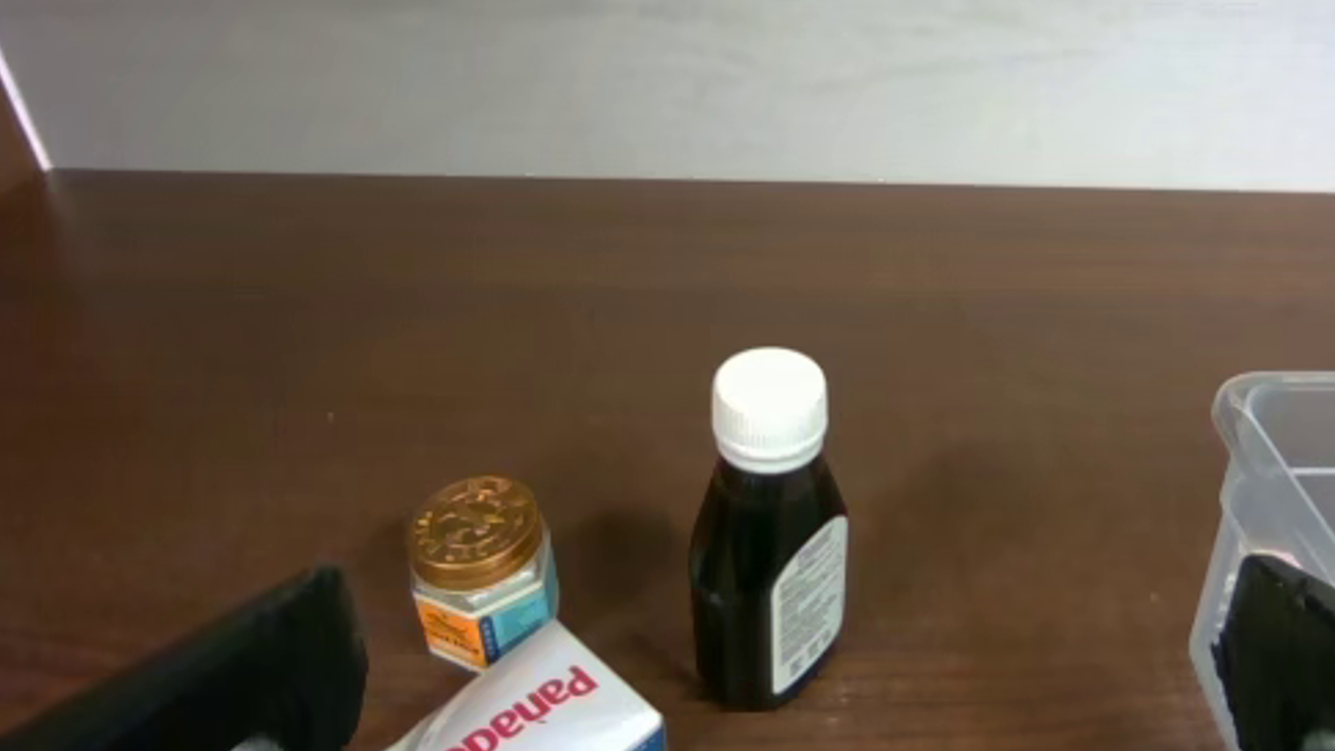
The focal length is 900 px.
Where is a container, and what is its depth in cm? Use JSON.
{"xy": [477, 529], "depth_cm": 26.4}
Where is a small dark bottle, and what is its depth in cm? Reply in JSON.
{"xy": [772, 526], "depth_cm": 23.6}
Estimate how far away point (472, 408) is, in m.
0.40
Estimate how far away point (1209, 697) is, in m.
0.28
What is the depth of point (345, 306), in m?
0.48
